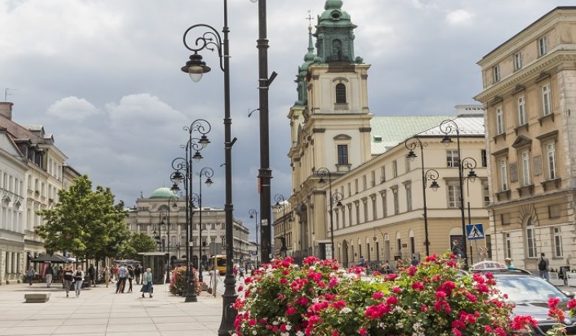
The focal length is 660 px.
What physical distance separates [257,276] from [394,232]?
62.4 meters

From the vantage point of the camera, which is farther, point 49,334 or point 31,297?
point 31,297

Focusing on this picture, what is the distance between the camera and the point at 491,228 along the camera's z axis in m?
47.9

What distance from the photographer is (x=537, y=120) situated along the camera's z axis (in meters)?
41.3

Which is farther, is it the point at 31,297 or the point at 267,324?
the point at 31,297

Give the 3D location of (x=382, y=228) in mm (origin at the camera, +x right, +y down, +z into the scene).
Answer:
(10103, 6564, 71502)

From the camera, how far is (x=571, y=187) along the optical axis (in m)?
37.7

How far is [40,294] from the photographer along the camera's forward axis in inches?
1158

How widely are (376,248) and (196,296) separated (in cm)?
4552

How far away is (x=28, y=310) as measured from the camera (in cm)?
2444

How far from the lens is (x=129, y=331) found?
1616cm

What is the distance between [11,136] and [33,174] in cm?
665

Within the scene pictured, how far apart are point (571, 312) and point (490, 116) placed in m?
46.5

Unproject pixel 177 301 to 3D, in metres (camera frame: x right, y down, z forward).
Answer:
(-5.26, 6.37, 30.94)

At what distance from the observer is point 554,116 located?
3959 cm

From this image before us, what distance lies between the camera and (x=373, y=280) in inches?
193

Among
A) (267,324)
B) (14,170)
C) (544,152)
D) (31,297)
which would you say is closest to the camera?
(267,324)

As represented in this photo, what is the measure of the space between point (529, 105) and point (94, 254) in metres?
36.8

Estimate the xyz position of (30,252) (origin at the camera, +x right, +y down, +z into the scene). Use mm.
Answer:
(-26262, 8610, 64918)

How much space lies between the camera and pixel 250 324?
21.4ft

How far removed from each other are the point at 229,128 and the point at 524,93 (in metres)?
31.0

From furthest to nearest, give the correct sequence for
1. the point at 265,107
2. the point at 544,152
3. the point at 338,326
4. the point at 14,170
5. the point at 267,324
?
1. the point at 14,170
2. the point at 544,152
3. the point at 265,107
4. the point at 267,324
5. the point at 338,326
